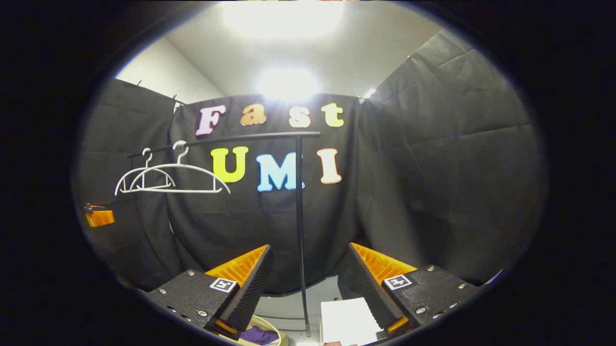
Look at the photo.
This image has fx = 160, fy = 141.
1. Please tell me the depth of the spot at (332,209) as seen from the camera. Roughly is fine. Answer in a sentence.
It's about 113 centimetres away.
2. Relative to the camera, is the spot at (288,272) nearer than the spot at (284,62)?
Yes.
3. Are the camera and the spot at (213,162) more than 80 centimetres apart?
Yes.
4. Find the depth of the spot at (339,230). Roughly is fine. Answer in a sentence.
The depth is 116 centimetres.
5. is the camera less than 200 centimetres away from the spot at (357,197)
Yes.
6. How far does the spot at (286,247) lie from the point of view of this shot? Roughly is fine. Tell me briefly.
102 centimetres from the camera.
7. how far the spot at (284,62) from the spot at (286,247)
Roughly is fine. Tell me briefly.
About 288 centimetres apart.
